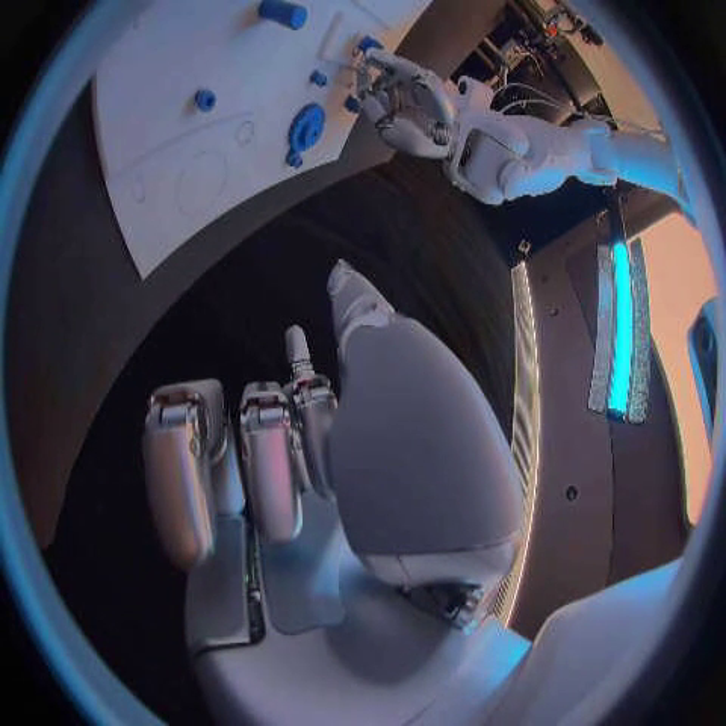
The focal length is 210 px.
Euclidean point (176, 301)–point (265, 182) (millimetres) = 198
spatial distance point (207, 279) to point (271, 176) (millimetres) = 163
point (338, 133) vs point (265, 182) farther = point (338, 133)
